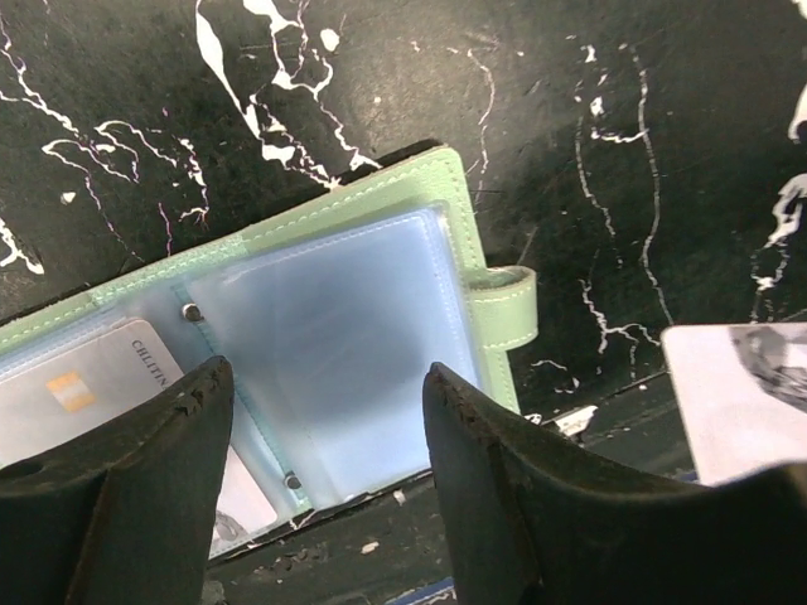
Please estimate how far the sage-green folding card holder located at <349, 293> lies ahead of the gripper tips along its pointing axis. 1.1 cm.
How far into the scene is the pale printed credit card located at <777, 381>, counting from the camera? 10.1 cm.
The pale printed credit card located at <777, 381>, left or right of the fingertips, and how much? Right: 8.6 cm.
